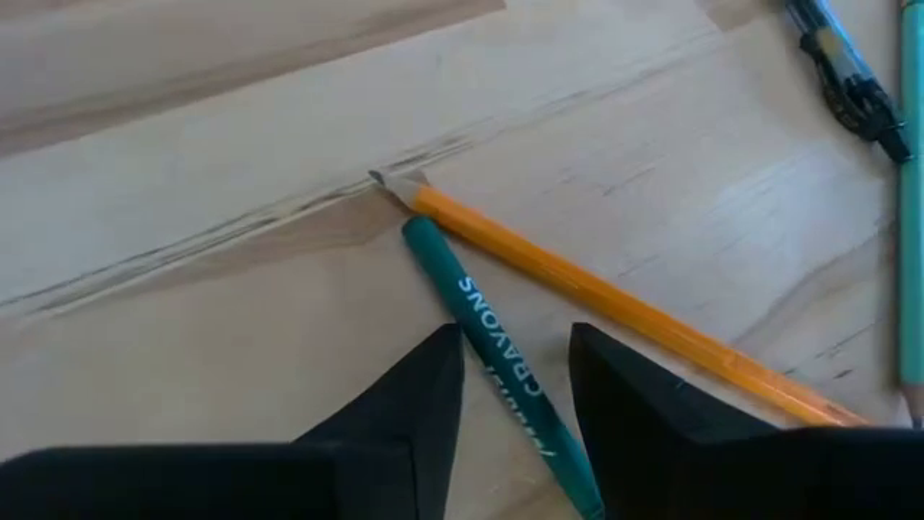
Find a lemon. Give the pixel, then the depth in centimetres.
I can't spot any lemon.

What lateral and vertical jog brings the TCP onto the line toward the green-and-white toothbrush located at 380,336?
This photo doesn't show any green-and-white toothbrush.

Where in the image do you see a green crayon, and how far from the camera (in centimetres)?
484,325, 9.9 cm

